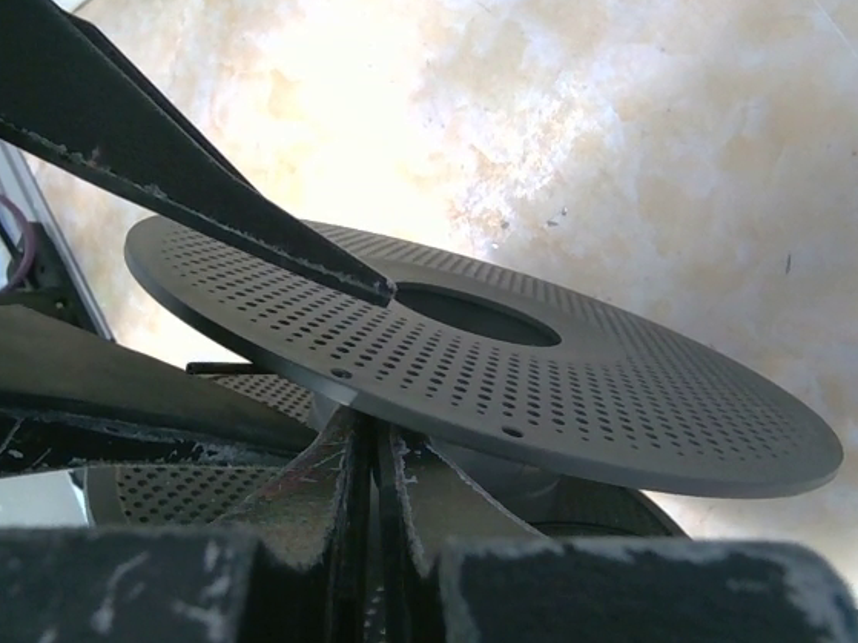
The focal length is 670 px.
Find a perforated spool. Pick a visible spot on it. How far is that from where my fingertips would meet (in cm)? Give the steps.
Where the fingertips would meet: at (377, 401), depth ≈ 14.9 cm
Perforated spool: at (617, 405), depth ≈ 13.8 cm
Forward = object depth − fingertip depth = 13.8 − 14.9 = -1.1 cm
Right of the fingertips ≈ 5.0 cm
Down from the fingertips ≈ -0.1 cm
Straight-line distance = √(forward² + right² + down²) = √((-1.1)² + 5.0² + (-0.1)²) = 5.1 cm
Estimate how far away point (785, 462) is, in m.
0.132
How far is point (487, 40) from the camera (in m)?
0.309
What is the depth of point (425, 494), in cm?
8.6
